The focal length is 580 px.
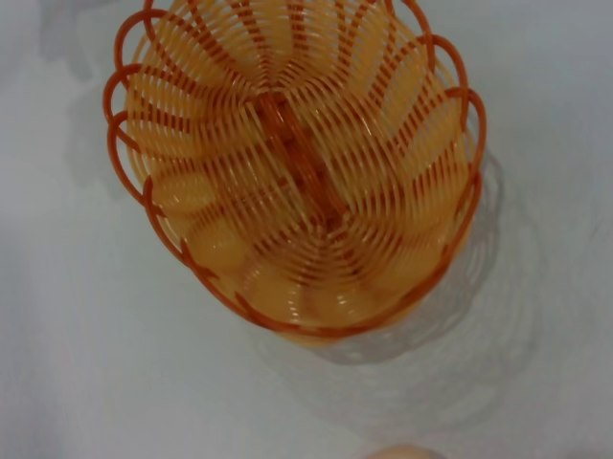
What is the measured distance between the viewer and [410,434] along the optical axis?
230mm

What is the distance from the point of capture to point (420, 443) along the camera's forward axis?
0.23 meters

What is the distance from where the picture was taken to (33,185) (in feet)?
0.97

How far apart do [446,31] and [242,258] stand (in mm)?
170

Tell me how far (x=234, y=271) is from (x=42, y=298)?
0.337 ft

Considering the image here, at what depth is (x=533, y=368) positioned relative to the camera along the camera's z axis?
0.24 meters

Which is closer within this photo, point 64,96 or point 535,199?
point 535,199

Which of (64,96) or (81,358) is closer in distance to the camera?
(81,358)

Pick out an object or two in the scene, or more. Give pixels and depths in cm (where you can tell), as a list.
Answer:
- pastry (402,452)
- basket (297,163): 25.7 cm

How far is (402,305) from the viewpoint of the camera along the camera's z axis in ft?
0.68

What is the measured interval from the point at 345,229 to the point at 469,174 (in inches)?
2.20

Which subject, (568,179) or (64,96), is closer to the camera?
(568,179)

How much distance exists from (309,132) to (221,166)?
1.69 inches

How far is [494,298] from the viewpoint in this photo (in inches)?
9.80

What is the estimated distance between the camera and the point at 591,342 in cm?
23.8

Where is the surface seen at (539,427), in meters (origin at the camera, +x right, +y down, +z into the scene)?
(0.088, 0.076, 0.227)

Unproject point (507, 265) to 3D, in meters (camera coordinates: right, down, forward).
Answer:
(0.085, 0.015, 0.255)

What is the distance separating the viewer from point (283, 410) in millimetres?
239
